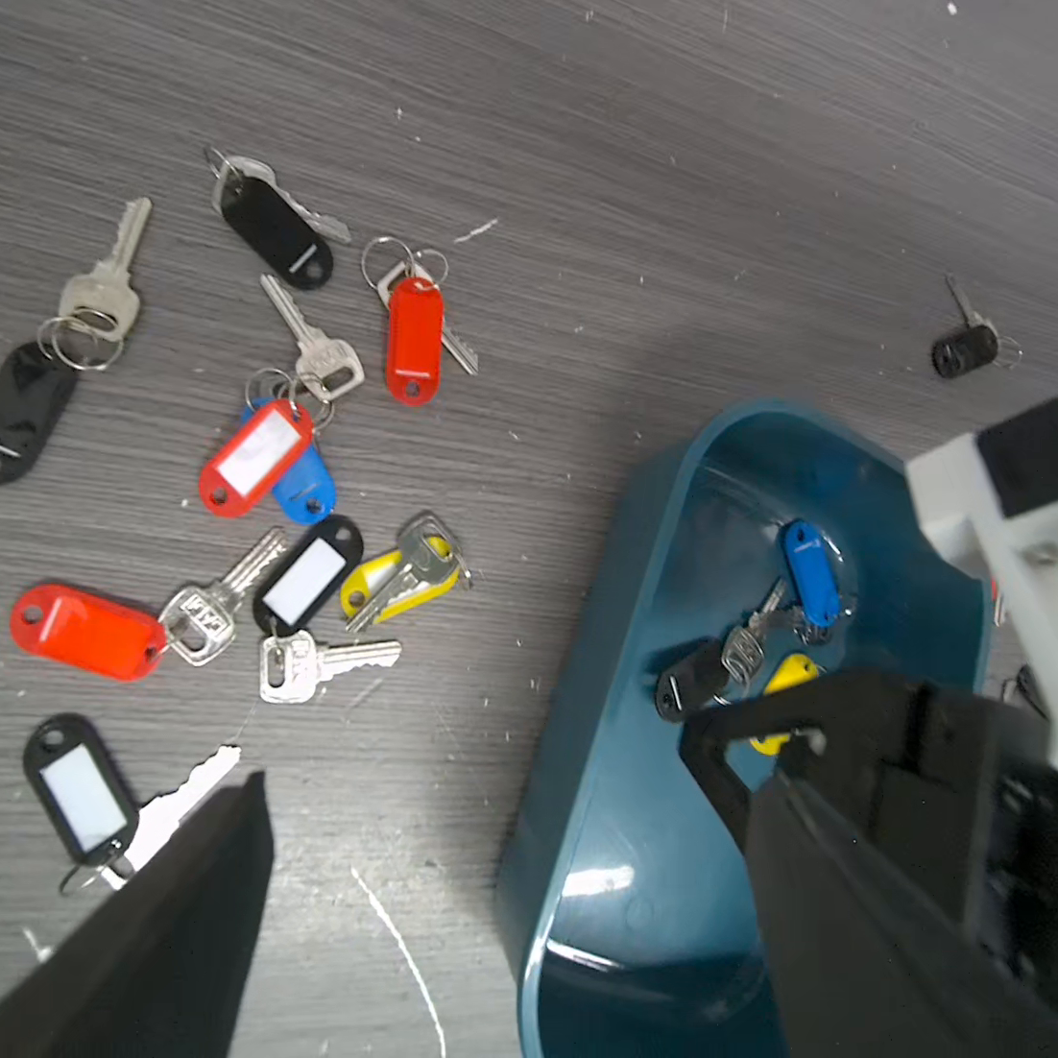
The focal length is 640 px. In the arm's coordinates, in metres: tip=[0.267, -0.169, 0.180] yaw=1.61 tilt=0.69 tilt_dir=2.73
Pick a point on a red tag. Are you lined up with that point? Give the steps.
Red tag: pixel (273, 440)
Going straight down, the gripper lands at: (348, 665)
Offset right in the image ≈ -0.031 m
Offset up in the image ≈ 0.079 m
Image right, in the arm's axes = (cos(yaw), sin(yaw)) = (cos(1.61), sin(1.61)) = (-0.039, 0.999)
Image up, in the arm's axes = (-sin(yaw), cos(yaw)) = (-0.999, -0.039)
Move = offset right × image right + offset up × image up = -0.031 × (-0.039, 0.999) + 0.079 × (-0.999, -0.039) = (-0.078, -0.034) m
Target = tip + move = (0.267, -0.169) + (-0.078, -0.034) = (0.189, -0.203) m
Distance to move = √((-0.078)² + (-0.034)²) = 0.085 m
Lined up (within 0.02 m)? 0.085 ≥ 0.02, so no
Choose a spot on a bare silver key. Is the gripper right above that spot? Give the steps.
Bare silver key: pixel (330, 372)
Going straight down, the gripper lands at: (348, 665)
Offset right in the image ≈ -0.011 m
Offset up in the image ≈ 0.107 m
Image right, in the arm's axes = (cos(yaw), sin(yaw)) = (cos(1.61), sin(1.61)) = (-0.039, 0.999)
Image up, in the arm's axes = (-sin(yaw), cos(yaw)) = (-0.999, -0.039)
Move = offset right × image right + offset up × image up = -0.011 × (-0.039, 0.999) + 0.107 × (-0.999, -0.039) = (-0.106, -0.015) m
Target = tip + move = (0.267, -0.169) + (-0.106, -0.015) = (0.161, -0.184) m
Distance to move = √((-0.106)² + (-0.015)²) = 0.107 m
Lined up (within 0.02 m)? 0.107 ≥ 0.02, so no
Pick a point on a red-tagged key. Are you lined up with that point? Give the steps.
Red-tagged key: pixel (74, 628)
Going straight down, the gripper lands at: (348, 665)
Offset right in the image ≈ -0.092 m
Offset up in the image ≈ 0.017 m
Image right, in the arm's axes = (cos(yaw), sin(yaw)) = (cos(1.61), sin(1.61)) = (-0.039, 0.999)
Image up, in the arm's axes = (-sin(yaw), cos(yaw)) = (-0.999, -0.039)
Move = offset right × image right + offset up × image up = -0.092 × (-0.039, 0.999) + 0.017 × (-0.999, -0.039) = (-0.013, -0.093) m
Target = tip + move = (0.267, -0.169) + (-0.013, -0.093) = (0.254, -0.262) m
Distance to move = √((-0.013)² + (-0.093)²) = 0.094 m
Lined up (within 0.02 m)? 0.094 ≥ 0.02, so no
